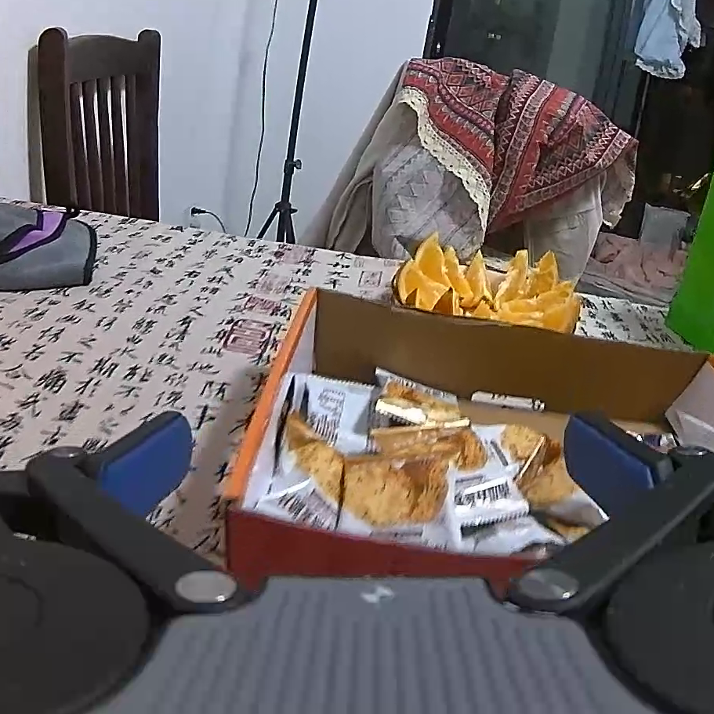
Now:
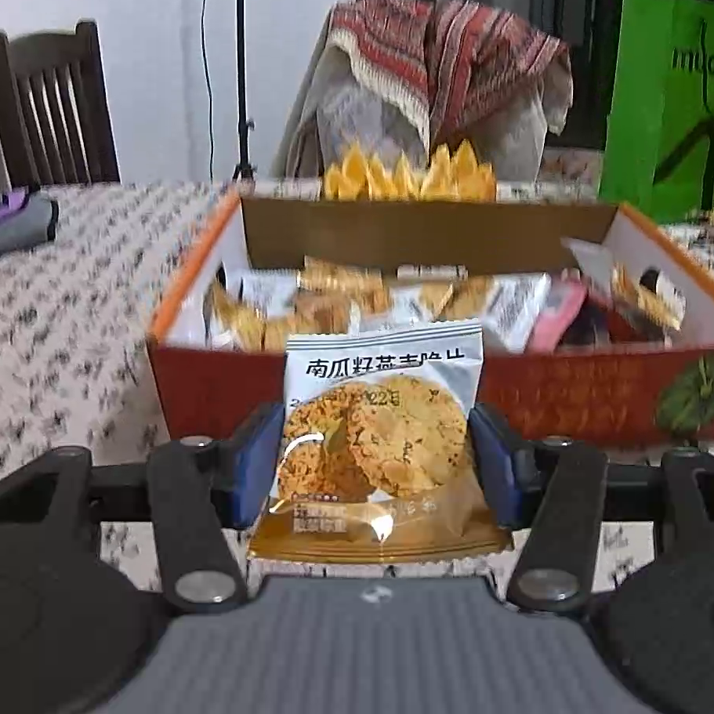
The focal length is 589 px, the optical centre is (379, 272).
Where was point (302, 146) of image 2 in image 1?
[352, 203]
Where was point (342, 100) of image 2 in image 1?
[403, 163]
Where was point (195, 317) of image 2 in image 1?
[268, 451]
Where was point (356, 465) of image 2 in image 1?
out of view
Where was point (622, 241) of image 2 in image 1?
[707, 394]
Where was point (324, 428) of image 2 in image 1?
out of view
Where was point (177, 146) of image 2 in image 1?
[218, 173]
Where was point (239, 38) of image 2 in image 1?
[300, 74]
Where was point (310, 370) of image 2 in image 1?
hidden
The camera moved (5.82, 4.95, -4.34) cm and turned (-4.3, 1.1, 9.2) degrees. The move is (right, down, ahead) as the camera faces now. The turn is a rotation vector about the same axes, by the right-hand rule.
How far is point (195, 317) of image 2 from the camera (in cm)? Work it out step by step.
Same point in image 1: (268, 451)
Lens distortion: too large to triangulate
Depth by eye ≈ 32.2 cm
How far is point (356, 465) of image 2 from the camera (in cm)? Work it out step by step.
Same point in image 1: out of view, so can't triangulate
Depth by eye ≈ 13.7 cm
